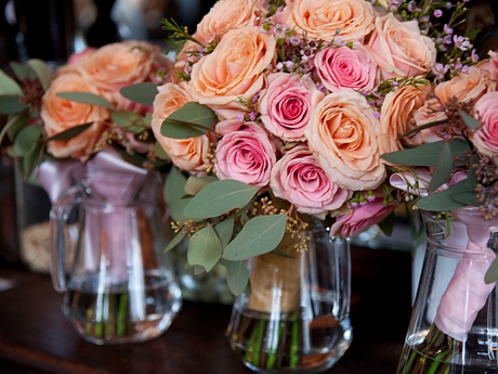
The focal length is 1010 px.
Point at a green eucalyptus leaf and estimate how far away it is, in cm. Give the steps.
Pixel: (424, 153)
Endpoints: (383, 158), (468, 145)
Size in the image = √((468 − 383)² + (158 − 145)²) = 86 px
Physical size ≈ 6.5 cm
Distance = focal length × physical size / size in the image = 1010 × 6.5 / 86 = 76.3 cm
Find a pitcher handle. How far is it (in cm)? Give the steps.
Pixel: (60, 235)
Endpoints: (55, 289), (68, 190)
Size in the image = √((68 − 55)² + (289 − 190)²) = 100 px
Physical size ≈ 10.2 cm
Distance = focal length × physical size / size in the image = 1010 × 10.2 / 100 = 103.0 cm
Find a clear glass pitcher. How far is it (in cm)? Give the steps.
Pixel: (113, 257)
Endpoints: (95, 168), (126, 342)
Size in the image = √((126 − 95)² + (342 − 168)²) = 177 px
Physical size ≈ 18.1 cm
Distance = focal length × physical size / size in the image = 1010 × 18.1 / 177 = 103.3 cm
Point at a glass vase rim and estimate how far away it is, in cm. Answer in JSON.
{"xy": [479, 213], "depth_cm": 77.7}
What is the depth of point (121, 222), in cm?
104.8
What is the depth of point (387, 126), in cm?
79.2
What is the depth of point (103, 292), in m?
1.040
